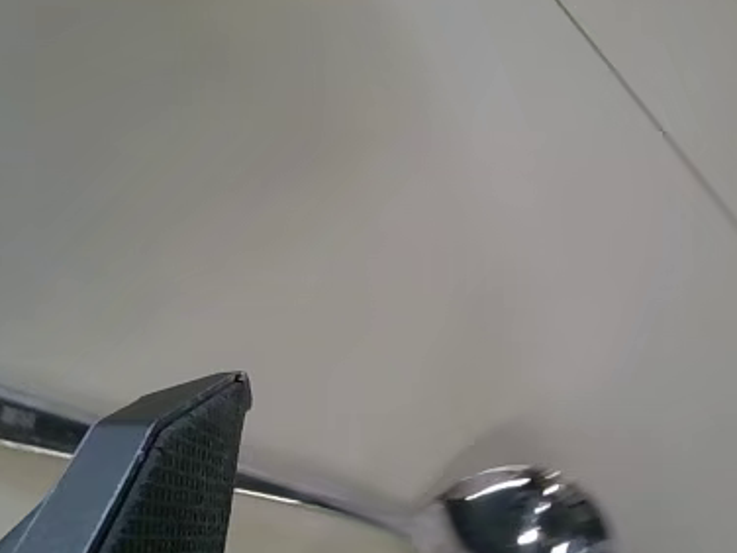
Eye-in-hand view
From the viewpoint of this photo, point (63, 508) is 66 millimeters away.
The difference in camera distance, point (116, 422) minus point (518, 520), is -111 millimeters.
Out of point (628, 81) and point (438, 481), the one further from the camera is point (628, 81).
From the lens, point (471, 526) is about 187 millimeters away.
